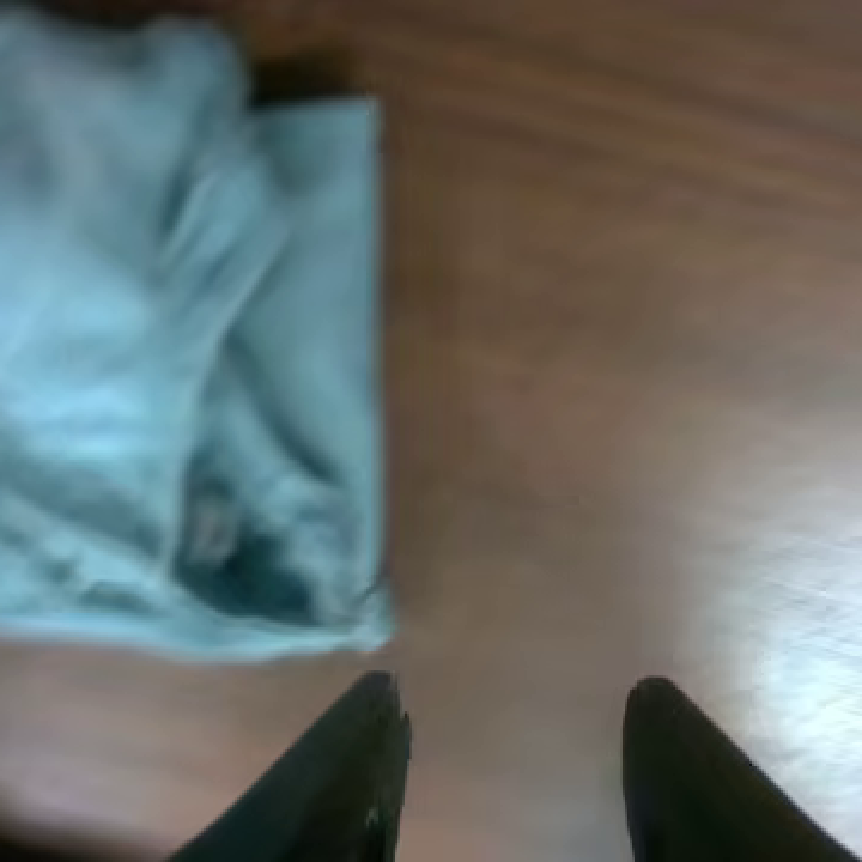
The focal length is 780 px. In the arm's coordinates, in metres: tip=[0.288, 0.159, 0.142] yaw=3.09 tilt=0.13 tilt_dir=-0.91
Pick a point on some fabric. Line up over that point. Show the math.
Fabric: at (70, 434)
Going straight down, the gripper lands at: (556, 381)
Offset right in the image ≈ -0.136 m
Offset up in the image ≈ -0.009 m
Image right, in the arm's axes = (cos(yaw), sin(yaw)) = (cos(3.09), sin(3.09)) = (-0.999, 0.052)
Image up, in the arm's axes = (-sin(yaw), cos(yaw)) = (-0.052, -0.999)
Move = offset right · image right + offset up · image up = -0.136 · (-0.999, 0.052) + (-0.009) · (-0.052, -0.999) = (0.136, 0.002) m
Target = tip + move = (0.288, 0.159) + (0.136, 0.002) = (0.424, 0.161) m
Distance to move = √(0.136² + 0.002²) = 0.136 m
Lined up to begin with (within 0.02 m)? 0.136 ≥ 0.02, so no
